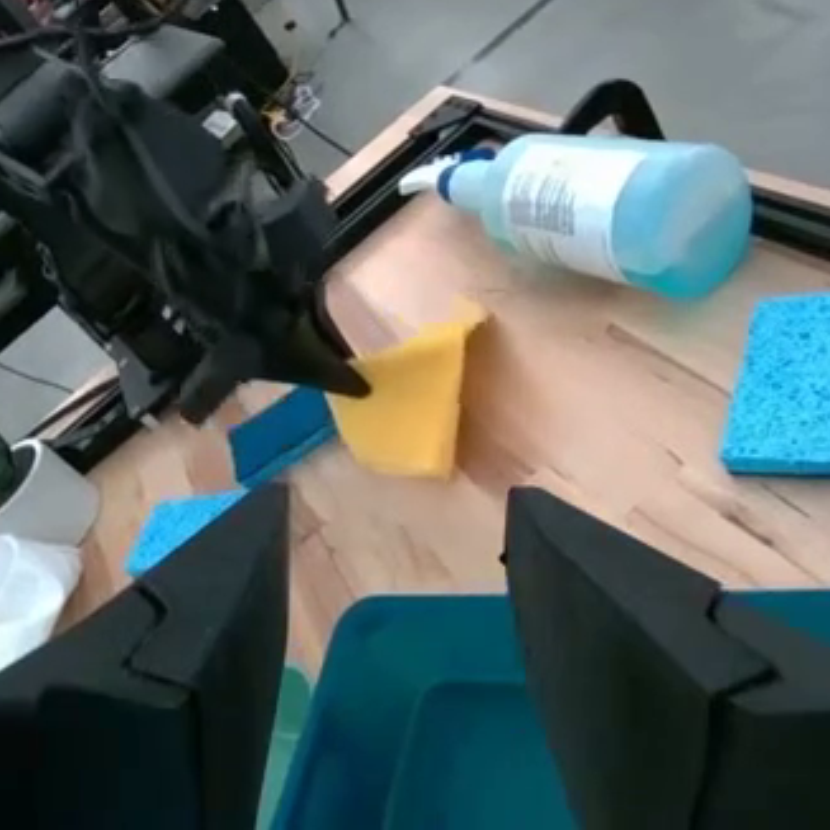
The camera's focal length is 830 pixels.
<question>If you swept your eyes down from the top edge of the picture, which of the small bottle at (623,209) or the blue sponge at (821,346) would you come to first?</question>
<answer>the small bottle</answer>
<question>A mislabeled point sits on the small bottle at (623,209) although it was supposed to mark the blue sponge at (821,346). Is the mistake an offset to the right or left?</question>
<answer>left</answer>
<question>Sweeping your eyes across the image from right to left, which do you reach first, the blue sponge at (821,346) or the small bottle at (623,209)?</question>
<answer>the blue sponge</answer>
